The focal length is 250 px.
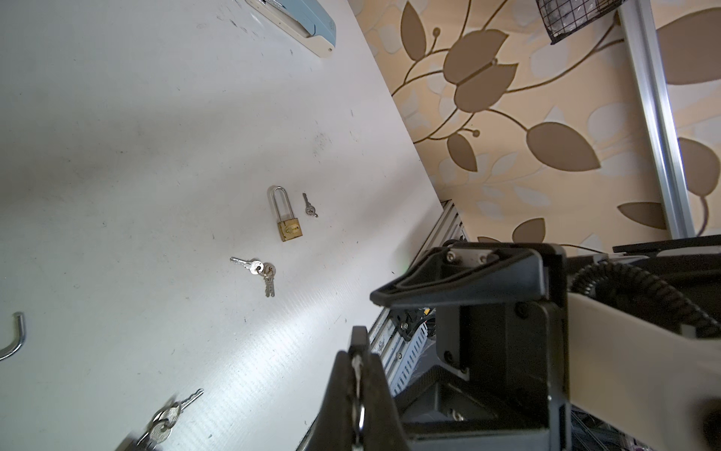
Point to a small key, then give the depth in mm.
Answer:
(309,205), 392 mm

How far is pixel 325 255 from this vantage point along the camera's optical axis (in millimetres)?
398

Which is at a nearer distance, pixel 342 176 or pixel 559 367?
pixel 559 367

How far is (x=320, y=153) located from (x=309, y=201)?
8.7 centimetres

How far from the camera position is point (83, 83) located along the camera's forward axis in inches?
9.59

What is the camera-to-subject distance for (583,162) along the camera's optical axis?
21.03 inches

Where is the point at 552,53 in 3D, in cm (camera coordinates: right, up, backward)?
(36.9, 30.7, -48.1)

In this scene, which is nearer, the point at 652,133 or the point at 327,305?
the point at 327,305

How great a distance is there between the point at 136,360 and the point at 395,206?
44.7 cm

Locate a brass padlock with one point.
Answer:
[289,228]

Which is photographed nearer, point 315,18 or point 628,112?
point 315,18

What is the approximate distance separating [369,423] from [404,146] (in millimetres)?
607

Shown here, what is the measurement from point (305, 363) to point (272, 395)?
2.02 inches

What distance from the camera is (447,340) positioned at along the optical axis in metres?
0.164

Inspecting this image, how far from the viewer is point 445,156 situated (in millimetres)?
690

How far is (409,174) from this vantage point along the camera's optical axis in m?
0.605

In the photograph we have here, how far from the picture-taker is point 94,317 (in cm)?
22.0

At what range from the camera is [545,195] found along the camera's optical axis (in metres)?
0.603

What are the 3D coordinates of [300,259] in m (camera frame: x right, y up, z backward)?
(-0.086, -0.047, -0.366)
